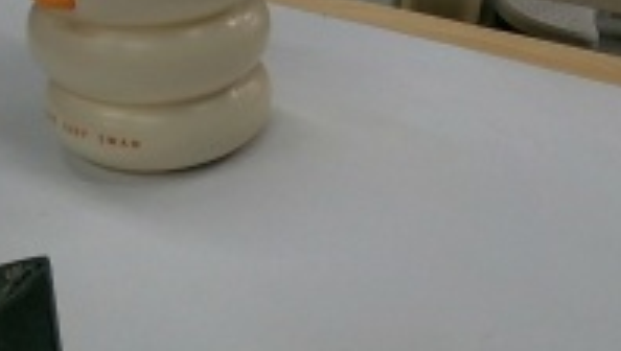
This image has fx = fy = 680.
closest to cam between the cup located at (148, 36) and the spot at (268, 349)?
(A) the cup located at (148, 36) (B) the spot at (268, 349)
B
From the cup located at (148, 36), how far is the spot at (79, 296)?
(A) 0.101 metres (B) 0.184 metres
A
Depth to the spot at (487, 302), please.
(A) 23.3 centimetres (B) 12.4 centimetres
A
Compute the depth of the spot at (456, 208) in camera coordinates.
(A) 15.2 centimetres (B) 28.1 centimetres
B
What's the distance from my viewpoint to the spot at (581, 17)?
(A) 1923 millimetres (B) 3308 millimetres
A
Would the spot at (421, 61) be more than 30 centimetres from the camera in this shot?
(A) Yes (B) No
A
